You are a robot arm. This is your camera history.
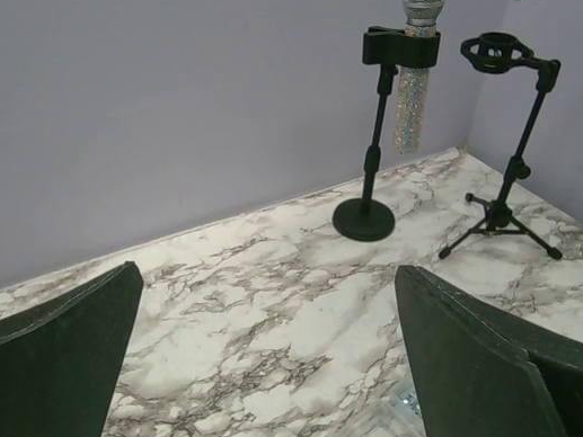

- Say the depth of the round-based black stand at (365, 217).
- 776 millimeters.
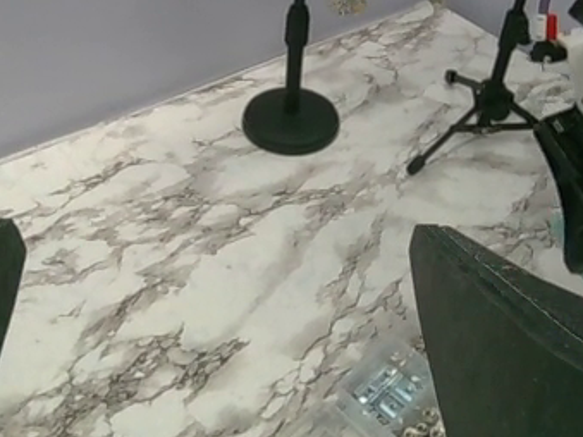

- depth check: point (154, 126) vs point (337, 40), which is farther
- Point (337, 40).
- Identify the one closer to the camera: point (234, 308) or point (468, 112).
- Point (234, 308).
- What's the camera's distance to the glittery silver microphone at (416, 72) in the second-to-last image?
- 594 millimeters.
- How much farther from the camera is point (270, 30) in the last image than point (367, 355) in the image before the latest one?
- 268 millimeters.
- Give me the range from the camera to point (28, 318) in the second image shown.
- 571 millimeters.
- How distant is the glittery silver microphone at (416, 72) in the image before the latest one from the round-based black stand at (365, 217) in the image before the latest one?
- 270 millimeters.
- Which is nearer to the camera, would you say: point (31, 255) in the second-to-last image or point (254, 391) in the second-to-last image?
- Point (254, 391) in the second-to-last image.
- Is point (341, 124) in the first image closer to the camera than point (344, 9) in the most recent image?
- No.
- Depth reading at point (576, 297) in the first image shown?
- 657 millimeters.
